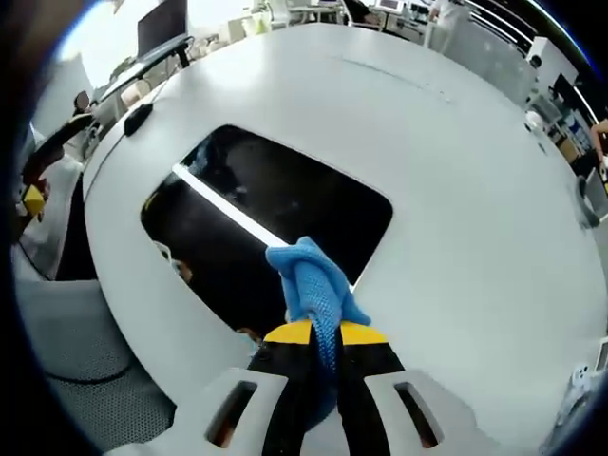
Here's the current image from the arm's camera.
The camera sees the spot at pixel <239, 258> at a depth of 14.6 centimeters.
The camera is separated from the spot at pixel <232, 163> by 18.2 centimeters.
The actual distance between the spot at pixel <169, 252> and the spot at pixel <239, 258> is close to 7.5 centimeters.
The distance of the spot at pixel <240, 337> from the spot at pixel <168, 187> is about 17.5 centimeters.
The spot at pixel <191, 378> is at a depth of 11.0 centimeters.
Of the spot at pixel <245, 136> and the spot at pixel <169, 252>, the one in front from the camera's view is the spot at pixel <169, 252>.
